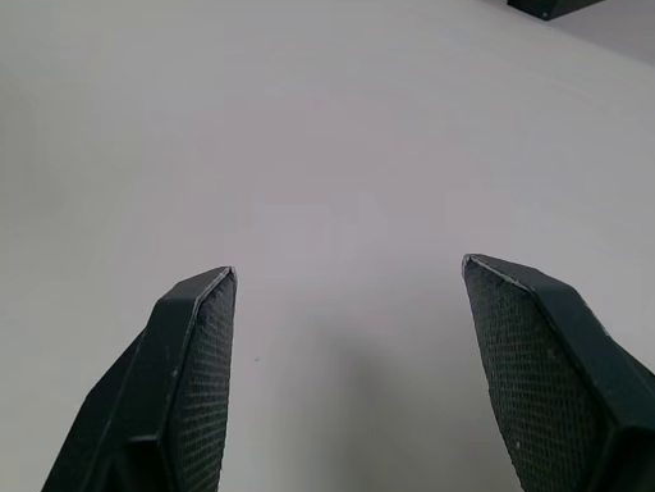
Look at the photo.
What is the distance between the camera and the spot at <181, 359>? In mm, please. Tell me briefly. Around 65 millimeters.
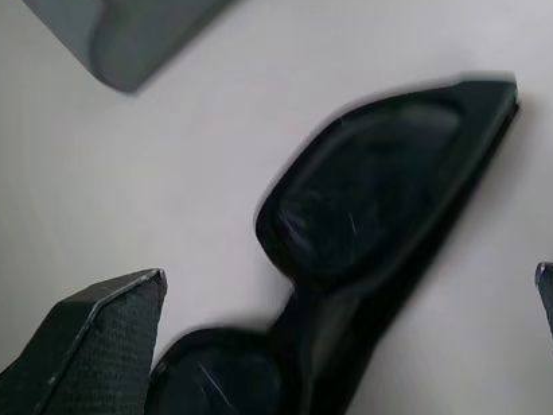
What is the distance between the camera and the spot at <339, 111>? In mm, please. Tell me briefly. Around 160 millimeters.
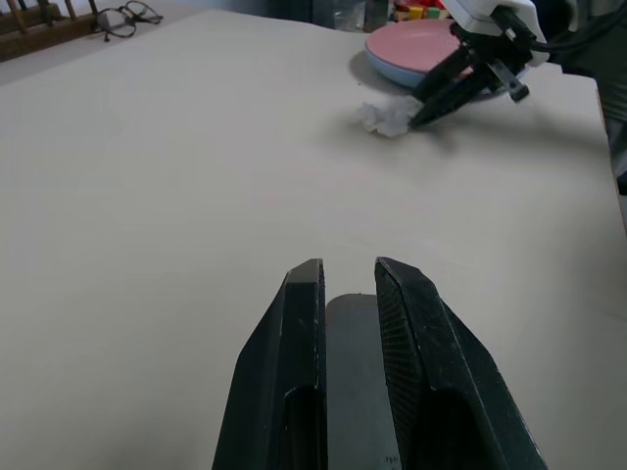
What is the distance between the camera and the spot at <378, 128>? In mm, please. Tell me briefly. Around 346 millimeters.
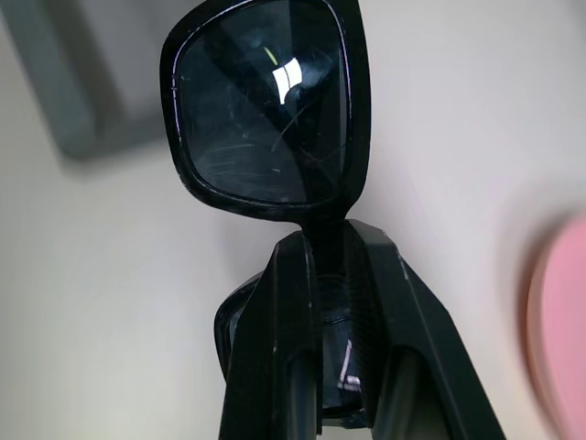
What is the distance between the camera and the spot at <80, 149>? In mm, please. Tell me briefly. Around 170 millimeters.
